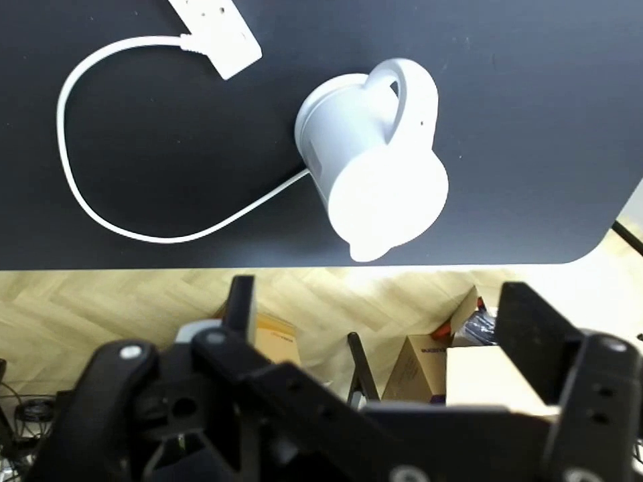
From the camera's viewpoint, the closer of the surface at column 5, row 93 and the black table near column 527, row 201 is the surface at column 5, row 93.
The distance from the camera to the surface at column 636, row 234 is 1.88 m.
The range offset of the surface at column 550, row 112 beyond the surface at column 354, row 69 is 0.09 m.
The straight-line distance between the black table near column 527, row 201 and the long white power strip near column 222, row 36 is 0.52 m.
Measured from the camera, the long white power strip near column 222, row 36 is 0.49 m away.
